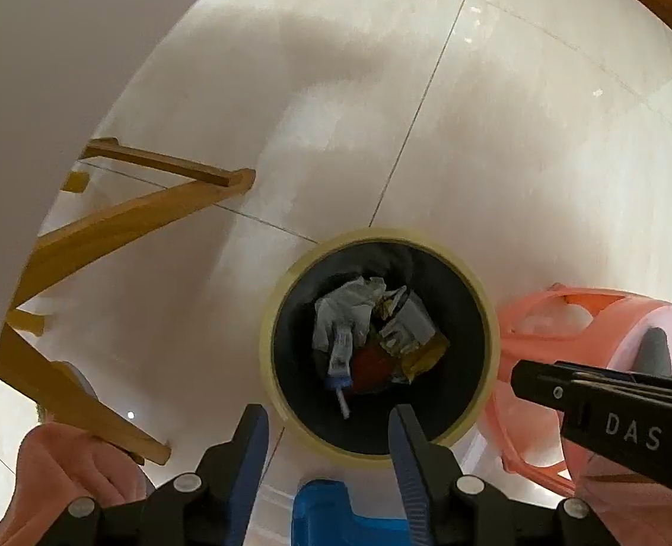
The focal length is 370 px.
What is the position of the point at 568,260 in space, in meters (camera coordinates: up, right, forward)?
(0.038, 0.434, 0.585)

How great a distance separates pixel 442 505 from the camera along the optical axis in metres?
0.067

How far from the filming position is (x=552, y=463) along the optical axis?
0.528 metres

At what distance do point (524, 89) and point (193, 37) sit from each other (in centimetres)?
72.5

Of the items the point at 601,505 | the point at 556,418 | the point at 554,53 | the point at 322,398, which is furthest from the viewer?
the point at 554,53

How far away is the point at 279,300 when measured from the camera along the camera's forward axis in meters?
0.331

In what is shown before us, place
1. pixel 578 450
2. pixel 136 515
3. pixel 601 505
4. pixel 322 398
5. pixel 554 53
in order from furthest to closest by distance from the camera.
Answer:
pixel 554 53, pixel 322 398, pixel 578 450, pixel 601 505, pixel 136 515

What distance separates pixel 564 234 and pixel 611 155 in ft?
0.914

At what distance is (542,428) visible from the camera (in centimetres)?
53.6

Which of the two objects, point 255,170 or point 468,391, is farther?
point 255,170

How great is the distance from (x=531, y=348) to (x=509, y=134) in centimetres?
43.4

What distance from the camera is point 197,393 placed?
56.1 centimetres

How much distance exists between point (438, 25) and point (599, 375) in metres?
0.804

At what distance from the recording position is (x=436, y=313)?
0.455 metres

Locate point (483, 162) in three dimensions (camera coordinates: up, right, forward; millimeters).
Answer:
(206, 265, 608)

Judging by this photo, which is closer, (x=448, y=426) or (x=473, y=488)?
(x=473, y=488)

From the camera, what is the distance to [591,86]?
0.645 meters

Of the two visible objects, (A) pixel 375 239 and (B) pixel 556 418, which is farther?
(B) pixel 556 418

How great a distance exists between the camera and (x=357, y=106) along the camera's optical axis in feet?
2.046

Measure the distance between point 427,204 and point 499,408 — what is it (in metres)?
0.349

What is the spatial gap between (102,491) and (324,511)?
12.72 inches

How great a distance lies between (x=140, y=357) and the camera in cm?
57.0

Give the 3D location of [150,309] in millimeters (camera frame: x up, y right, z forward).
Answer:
(-56, -325, 581)
